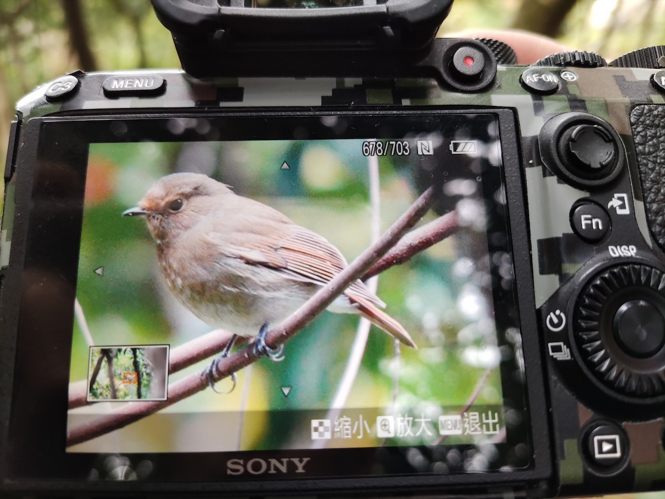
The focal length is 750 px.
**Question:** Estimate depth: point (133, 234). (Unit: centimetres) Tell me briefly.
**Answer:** Point (133, 234) lies at roughly 10.9 cm from the camera.

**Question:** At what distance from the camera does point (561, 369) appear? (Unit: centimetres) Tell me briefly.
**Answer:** The distance from the camera to point (561, 369) is 10.5 cm.

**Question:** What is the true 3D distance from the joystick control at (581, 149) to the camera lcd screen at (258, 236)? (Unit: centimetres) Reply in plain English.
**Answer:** Straight-line distance, the joystick control at (581, 149) to the camera lcd screen at (258, 236): 4.9 cm.

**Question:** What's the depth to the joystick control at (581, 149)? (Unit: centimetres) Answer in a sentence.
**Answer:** The picture puts the joystick control at (581, 149) at a depth of 10.9 cm.

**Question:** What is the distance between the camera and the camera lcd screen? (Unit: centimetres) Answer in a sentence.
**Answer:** The camera is separated from the camera lcd screen by 10.9 cm.

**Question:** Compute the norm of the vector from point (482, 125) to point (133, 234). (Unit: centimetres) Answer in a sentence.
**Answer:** The real-world distance between point (482, 125) and point (133, 234) is approximately 5.4 cm.

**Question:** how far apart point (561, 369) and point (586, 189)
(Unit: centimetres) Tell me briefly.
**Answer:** The distance separating point (561, 369) and point (586, 189) is roughly 2.6 cm.

